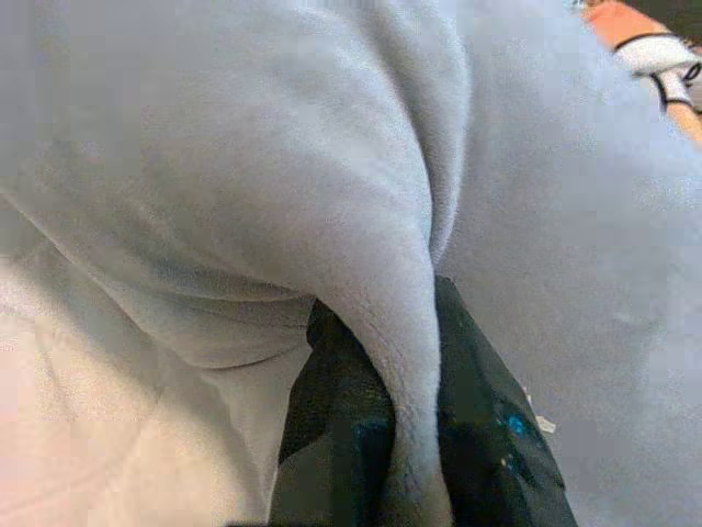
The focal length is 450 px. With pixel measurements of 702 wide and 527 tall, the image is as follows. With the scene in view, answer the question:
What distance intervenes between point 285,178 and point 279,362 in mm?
69

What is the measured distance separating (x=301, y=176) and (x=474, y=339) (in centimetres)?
3.6

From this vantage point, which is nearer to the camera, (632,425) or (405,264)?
(405,264)

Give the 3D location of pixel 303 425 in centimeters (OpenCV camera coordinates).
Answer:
(-0.7, 2.2, 6.0)

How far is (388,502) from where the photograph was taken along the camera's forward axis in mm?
60

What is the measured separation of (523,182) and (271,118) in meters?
0.061

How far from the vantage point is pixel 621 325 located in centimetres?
9.5

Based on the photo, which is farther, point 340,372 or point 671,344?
point 671,344

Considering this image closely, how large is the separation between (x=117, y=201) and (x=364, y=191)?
0.057 metres

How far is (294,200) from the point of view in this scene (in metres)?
0.068

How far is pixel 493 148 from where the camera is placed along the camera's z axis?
0.104m

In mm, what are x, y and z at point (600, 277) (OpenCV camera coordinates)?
(54, 3, 99)

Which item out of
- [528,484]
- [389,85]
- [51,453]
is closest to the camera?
[528,484]

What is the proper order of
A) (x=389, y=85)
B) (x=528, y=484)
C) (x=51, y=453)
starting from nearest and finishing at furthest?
(x=528, y=484)
(x=389, y=85)
(x=51, y=453)

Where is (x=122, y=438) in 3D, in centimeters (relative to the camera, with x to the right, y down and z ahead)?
(-7.9, 5.9, 15.1)

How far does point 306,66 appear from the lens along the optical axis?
0.266ft

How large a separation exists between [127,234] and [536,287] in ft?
0.299

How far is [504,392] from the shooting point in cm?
6.1

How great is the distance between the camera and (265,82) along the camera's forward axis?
7.8 centimetres

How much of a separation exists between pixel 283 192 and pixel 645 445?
85 mm

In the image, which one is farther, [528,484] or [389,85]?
[389,85]

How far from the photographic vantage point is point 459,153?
0.312 feet

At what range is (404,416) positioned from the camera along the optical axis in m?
0.060
